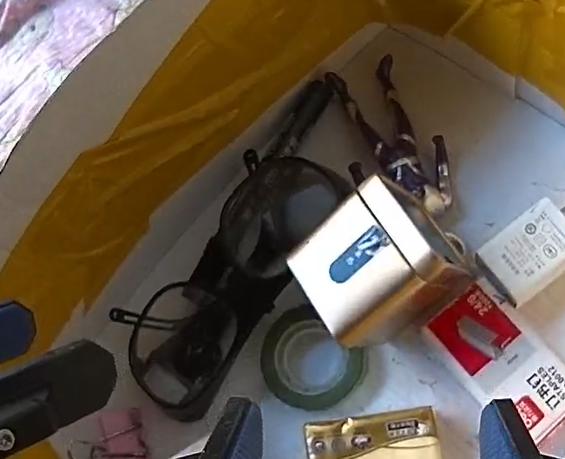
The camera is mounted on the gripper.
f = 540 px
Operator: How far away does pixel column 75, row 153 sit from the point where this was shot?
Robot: 212 mm
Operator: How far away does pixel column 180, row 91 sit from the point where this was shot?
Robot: 235 mm
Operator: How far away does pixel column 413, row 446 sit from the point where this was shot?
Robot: 194 mm
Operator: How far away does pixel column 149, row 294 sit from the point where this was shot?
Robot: 285 mm
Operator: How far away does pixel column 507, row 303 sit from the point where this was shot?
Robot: 212 mm
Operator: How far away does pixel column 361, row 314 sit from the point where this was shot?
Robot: 197 mm
